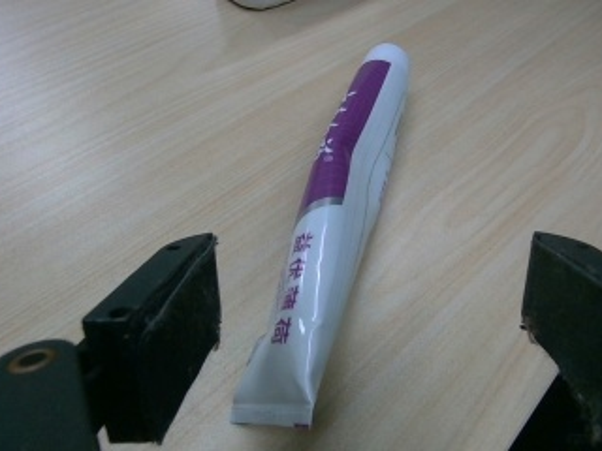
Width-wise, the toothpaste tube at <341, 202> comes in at 2.5cm.
